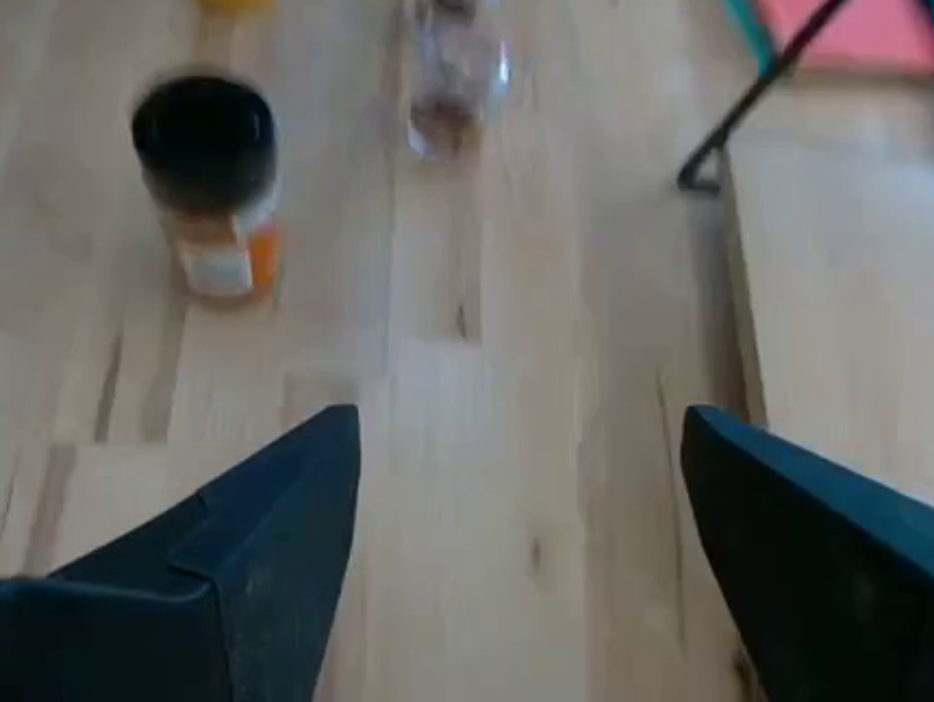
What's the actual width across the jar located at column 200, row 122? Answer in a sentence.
The jar located at column 200, row 122 has a width of 1.6 inches.
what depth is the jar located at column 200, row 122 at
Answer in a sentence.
The camera sees the jar located at column 200, row 122 at a depth of 8.7 inches.
